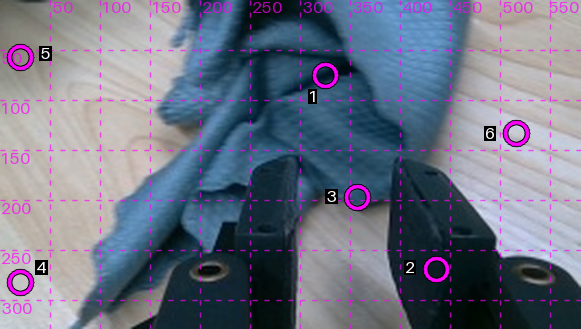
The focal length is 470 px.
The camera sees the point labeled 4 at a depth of 14.3 cm.
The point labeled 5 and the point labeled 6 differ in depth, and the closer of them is the point labeled 6.
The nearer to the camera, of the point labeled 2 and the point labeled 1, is the point labeled 2.
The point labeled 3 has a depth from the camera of 13.3 cm.
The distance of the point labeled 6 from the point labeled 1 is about 6.1 cm.
